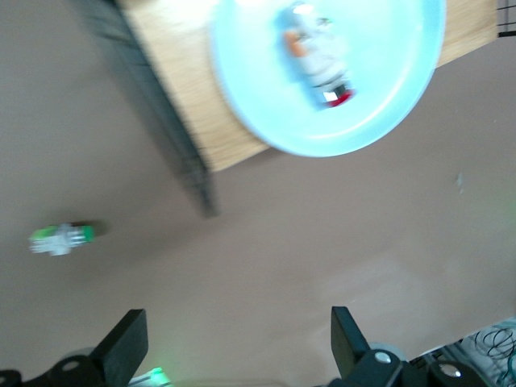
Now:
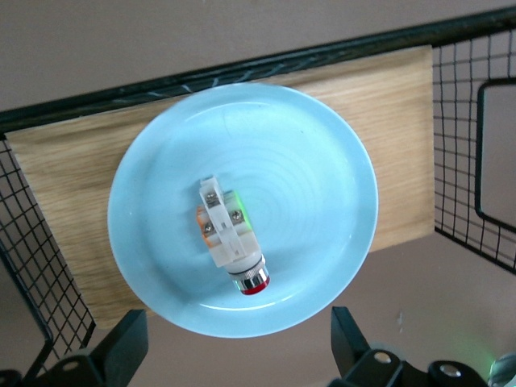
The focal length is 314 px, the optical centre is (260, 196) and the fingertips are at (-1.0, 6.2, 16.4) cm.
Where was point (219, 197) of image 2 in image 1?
[308, 7]
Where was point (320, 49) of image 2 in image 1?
out of view
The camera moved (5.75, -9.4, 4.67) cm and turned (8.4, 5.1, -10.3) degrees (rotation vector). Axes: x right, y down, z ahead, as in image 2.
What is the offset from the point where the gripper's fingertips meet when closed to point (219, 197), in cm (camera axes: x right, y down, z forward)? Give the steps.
Same point in image 1: (308, 7)
Lens distortion: small
Without the rotation = (308, 7) rotated by (-8.4, -5.1, 10.3) degrees = (304, 75)
Parallax in y = 75 - 197 = -122 px
Pixels from centre = 75 - 196 = -121 px
Depth = (focal length * move down - pixels from centre * move ahead) / parallax = (314 * (-9.4) - (-121) * 4.67) / (-122) = (-2951.6 - (-565.07)) / (-122) = -2386.53 / (-122) = 19.6 cm
Right of the camera = (x - centre x) * depth / focal length = (219 - 260) * 19.6 / 314 = -2.6 cm
Down from the camera = (y - centre y) * depth / focal length = (197 - 196) * 19.6 / 314 = 0.1 cm
Offset = (right, down, depth) - fingertips = (-2.6, 0.1, 19.6) - (-1.0, 6.2, 16.4) = (-1.6, -6.1, 3.2) cm
Between the fingers? no
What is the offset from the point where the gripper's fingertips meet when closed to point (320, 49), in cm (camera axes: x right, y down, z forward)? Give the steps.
Same point in image 1: out of view, so can't triangulate
Estimated depth ~ 15.7 cm
Right of the camera = (x - centre x) * depth / focal length = (320 - 260) * 15.7 / 314 = 3.0 cm
Down from the camera = (y - centre y) * depth / focal length = (49 - 196) * 15.7 / 314 = -7.4 cm
Offset = (right, down, depth) - fingertips = (3.0, -7.4, 15.7) - (-1.0, 6.2, 16.4) = (4.0, -13.6, -0.7) cm
Between the fingers? no
